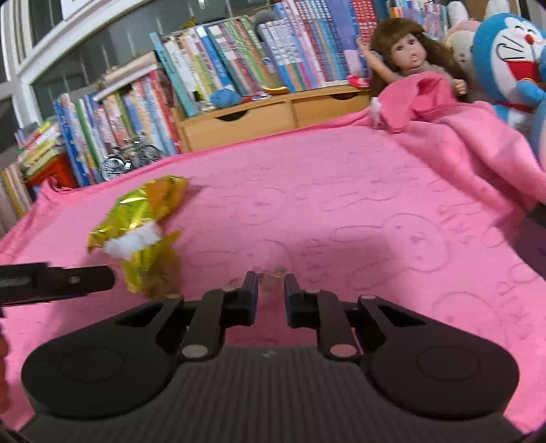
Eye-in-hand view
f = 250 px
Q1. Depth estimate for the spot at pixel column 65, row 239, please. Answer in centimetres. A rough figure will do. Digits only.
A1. 36

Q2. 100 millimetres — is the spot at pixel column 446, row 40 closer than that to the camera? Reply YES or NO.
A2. NO.

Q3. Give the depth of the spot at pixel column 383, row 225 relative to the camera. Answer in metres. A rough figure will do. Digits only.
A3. 0.22

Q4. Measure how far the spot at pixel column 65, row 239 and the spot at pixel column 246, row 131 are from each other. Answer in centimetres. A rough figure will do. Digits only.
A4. 44

